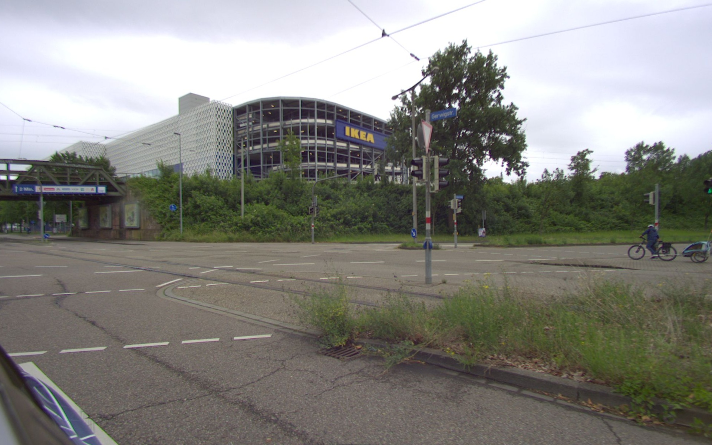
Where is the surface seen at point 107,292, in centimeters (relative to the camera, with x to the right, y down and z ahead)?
(-567, 162, 864)

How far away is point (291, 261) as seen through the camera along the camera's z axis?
15.5 metres

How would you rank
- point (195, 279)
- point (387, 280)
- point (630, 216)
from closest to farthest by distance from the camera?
point (387, 280) → point (195, 279) → point (630, 216)

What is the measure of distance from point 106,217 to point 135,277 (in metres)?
41.3

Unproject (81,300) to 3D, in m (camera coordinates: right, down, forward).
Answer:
(-5.69, 1.62, 7.83)

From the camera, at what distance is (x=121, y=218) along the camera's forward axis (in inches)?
1692

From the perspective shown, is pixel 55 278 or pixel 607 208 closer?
pixel 55 278

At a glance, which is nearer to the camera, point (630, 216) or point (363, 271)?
point (363, 271)

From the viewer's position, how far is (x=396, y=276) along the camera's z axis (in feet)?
35.5

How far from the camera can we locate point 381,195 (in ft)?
155

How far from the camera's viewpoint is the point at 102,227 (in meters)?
46.2

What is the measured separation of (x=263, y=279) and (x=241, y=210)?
28.8 m

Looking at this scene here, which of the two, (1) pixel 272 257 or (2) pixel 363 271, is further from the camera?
(1) pixel 272 257

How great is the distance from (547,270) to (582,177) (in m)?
46.7

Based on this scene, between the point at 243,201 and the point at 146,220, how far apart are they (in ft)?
35.9

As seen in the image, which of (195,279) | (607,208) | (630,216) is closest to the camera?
(195,279)

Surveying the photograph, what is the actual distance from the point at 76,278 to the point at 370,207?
32.0 m

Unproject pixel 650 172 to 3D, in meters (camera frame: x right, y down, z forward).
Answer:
(37.06, -5.80, 45.66)

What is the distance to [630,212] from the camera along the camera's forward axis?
51964 mm

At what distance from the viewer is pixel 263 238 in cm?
3444

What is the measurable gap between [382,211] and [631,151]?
145 ft

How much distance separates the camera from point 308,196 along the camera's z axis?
138ft

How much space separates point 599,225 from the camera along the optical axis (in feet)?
161
